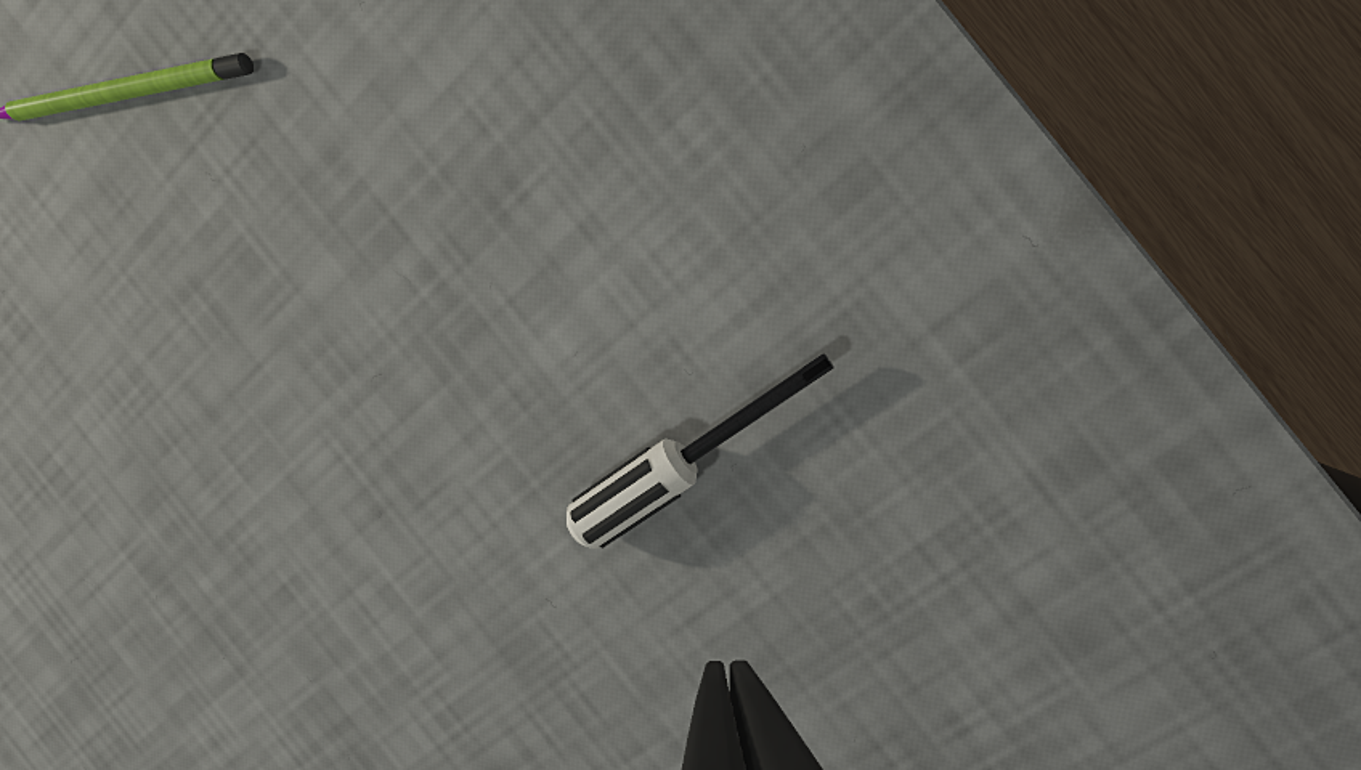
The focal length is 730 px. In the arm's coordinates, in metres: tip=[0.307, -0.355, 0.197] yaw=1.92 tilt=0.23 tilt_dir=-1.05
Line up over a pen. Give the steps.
Pen: at (129, 87)
Spot straight below the gripper: (783, 455)
Gap right in the image ≈ -0.254 m
Gap up in the image ≈ 0.140 m
Image right, in the arm's axes = (cos(yaw), sin(yaw)) = (cos(1.92), sin(1.92)) = (-0.342, 0.940)
Image up, in the arm's axes = (-sin(yaw), cos(yaw)) = (-0.940, -0.342)
Move = gap right × image right + gap up × image up = -0.254 × (-0.342, 0.940) + 0.140 × (-0.940, -0.342) = (-0.045, -0.287) m
Target = tip + move = (0.307, -0.355) + (-0.045, -0.287) = (0.262, -0.642) m
Length of the move = √((-0.045)² + (-0.287)²) = 0.291 m
Lined up already (within 0.02 m)? 0.291 ≥ 0.02, so no
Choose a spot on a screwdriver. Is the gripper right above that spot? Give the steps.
Screwdriver: at (666, 469)
Spot straight below the gripper: (783, 455)
Gap right in the image ≈ -0.039 m
Gap up in the image ≈ -0.002 m
Image right, in the arm's axes = (cos(yaw), sin(yaw)) = (cos(1.92), sin(1.92)) = (-0.342, 0.940)
Image up, in the arm's axes = (-sin(yaw), cos(yaw)) = (-0.940, -0.342)
Move = gap right × image right + gap up × image up = -0.039 × (-0.342, 0.940) + (-0.002) × (-0.940, -0.342) = (0.015, -0.036) m
Target = tip + move = (0.307, -0.355) + (0.015, -0.036) = (0.322, -0.391) m
Length of the move = √(0.015² + (-0.036)²) = 0.039 m
Lined up (within 0.02 m)? 0.039 ≥ 0.02, so no
